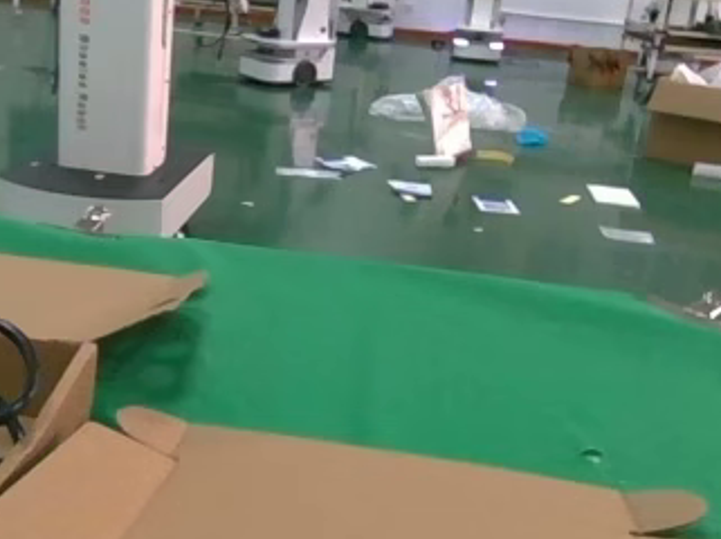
- Hey, which is nearer the camera, the spot at (661,16) or the spot at (140,340)?
- the spot at (140,340)
- How far does the camera sit from the spot at (331,115)? Round it.
- 5.0 m
- What's the camera's distance to the spot at (600,43)? Round it.
- 7.0 m
- Distance, the spot at (111,153) to the spot at (331,115)? Round it.
- 2.5 m
- Length of the straight line joining the spot at (140,340) and the spot at (600,43)? Round it.
- 7.0 m
